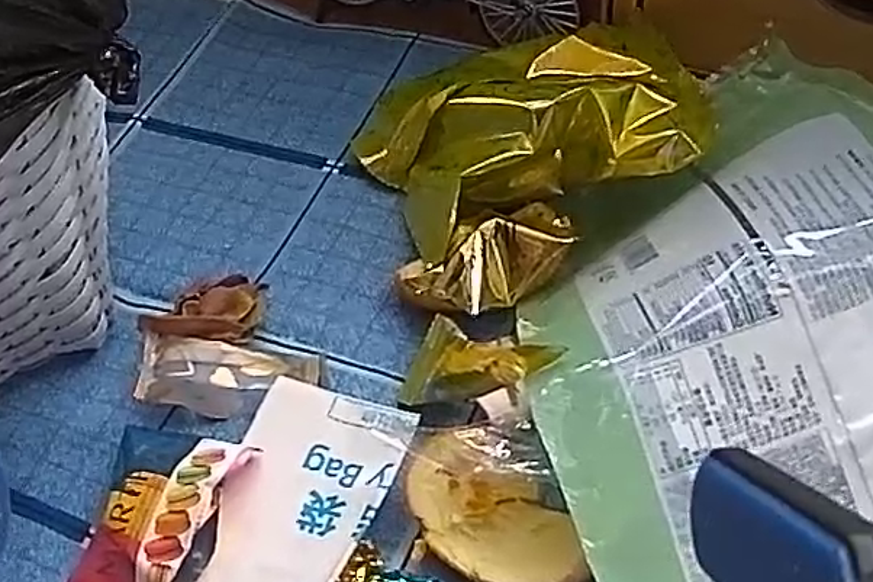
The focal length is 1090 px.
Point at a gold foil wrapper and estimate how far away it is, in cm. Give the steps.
Location: (503, 256)
Edge pixels: (401, 294), (573, 236)
Size in the image = √((573 - 401)² + (294 - 236)²) = 182 px
Real size ≈ 7.4 cm
Distance from the camera = focal length × real size / size in the image = 1090 × 7.4 / 182 = 44.3 cm
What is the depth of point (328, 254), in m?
0.475
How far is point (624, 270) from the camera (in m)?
0.400
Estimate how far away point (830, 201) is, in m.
0.379
